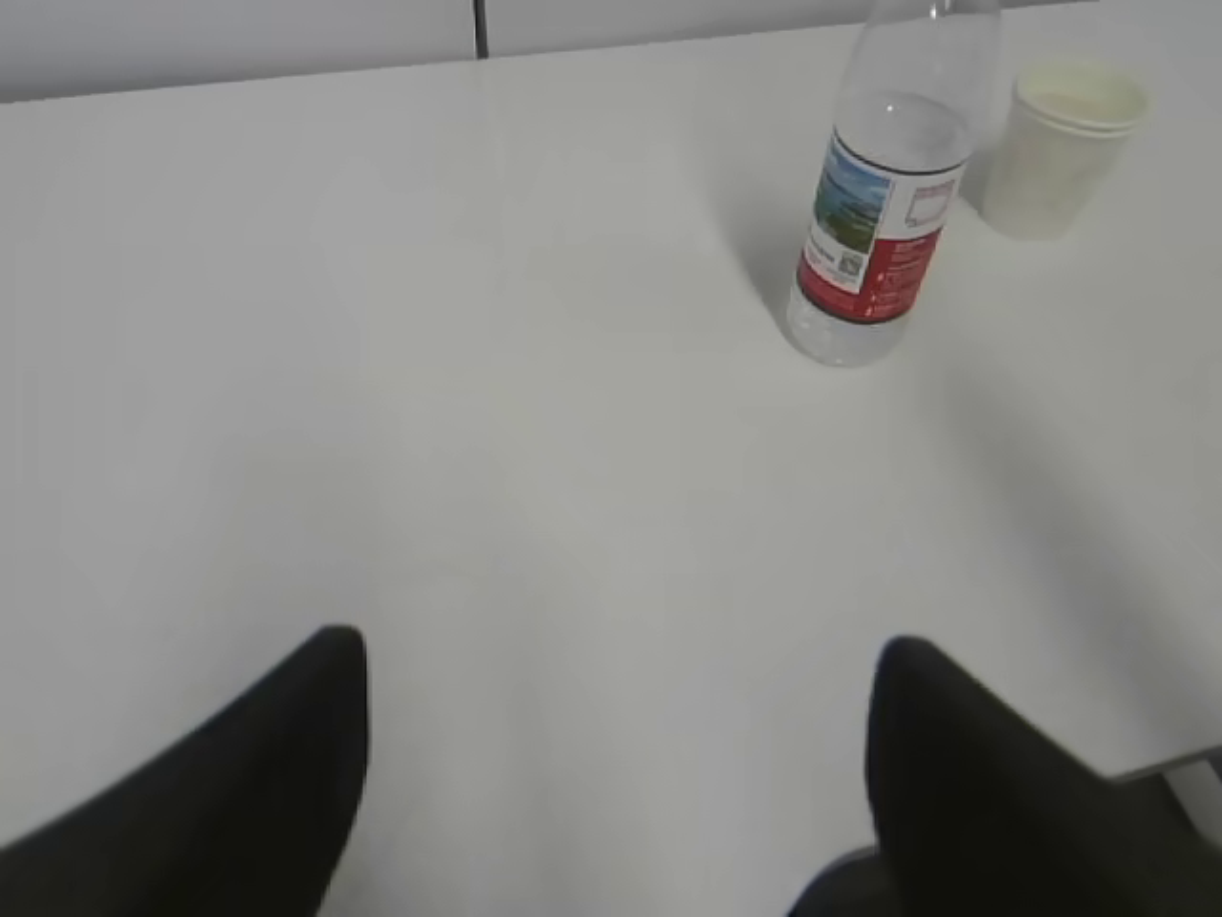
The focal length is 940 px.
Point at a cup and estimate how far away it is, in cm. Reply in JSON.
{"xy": [1064, 146], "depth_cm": 50.6}
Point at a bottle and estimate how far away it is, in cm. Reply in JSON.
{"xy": [883, 213], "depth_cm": 40.7}
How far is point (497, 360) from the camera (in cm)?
48.2
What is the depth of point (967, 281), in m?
0.537
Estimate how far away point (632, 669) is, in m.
0.367
